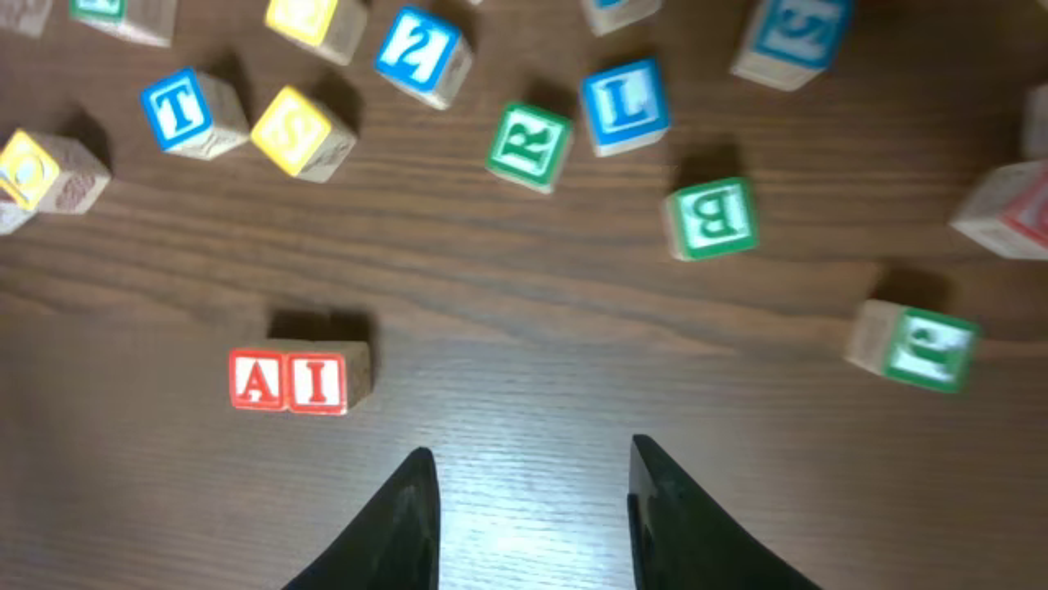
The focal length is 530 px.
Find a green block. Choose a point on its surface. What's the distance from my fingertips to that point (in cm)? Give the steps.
Where the fingertips would meet: at (517, 487), depth ~ 9.5 cm
Green block: at (533, 138), depth ~ 22.9 cm
Forward = object depth - fingertip depth = 22.9 - 9.5 = 13.4 cm
Right of the fingertips ~ 0.6 cm
Down from the fingertips ~ -10.1 cm
Straight-line distance = sqrt(forward**2 + right**2 + down**2) = sqrt(13.4**2 + 0.6**2 + (-10.1)**2) = 16.8 cm
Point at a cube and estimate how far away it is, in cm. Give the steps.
Pixel: (911, 344)
Edge pixels: (903, 380), (920, 310)
Span in pixels = sqrt((920 - 903)**2 + (380 - 310)**2) = 72 px
Real span ~ 3.0 cm
Depth = focal length * real span / span in pixels = 530 * 3.0 / 72 = 22.1 cm
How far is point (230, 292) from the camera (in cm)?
28.8
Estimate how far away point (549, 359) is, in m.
0.27
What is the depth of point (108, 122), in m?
0.29
